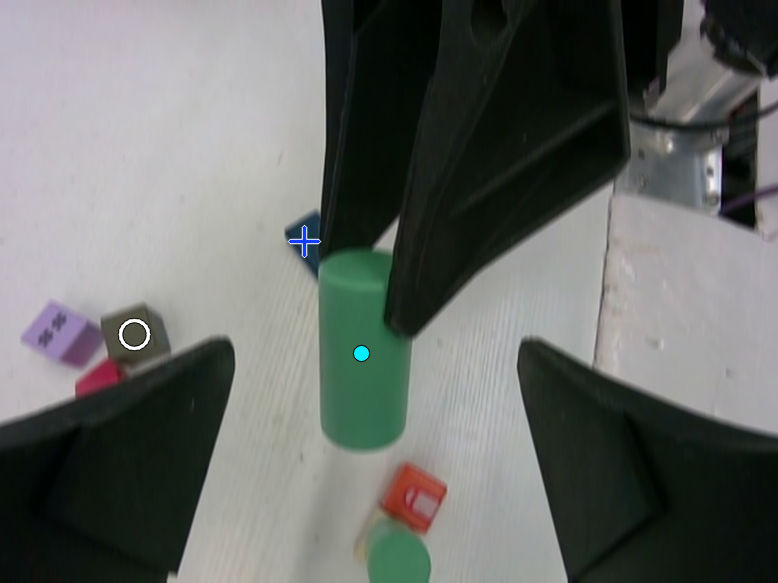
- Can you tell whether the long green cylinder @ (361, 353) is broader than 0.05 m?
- No.
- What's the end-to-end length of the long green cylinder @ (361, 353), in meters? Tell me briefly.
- That's around 0.066 m.
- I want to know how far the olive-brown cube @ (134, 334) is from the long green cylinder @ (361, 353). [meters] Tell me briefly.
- About 0.223 m, straight-line.
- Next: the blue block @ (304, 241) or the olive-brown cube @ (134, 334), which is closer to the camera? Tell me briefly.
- The olive-brown cube sits closer.
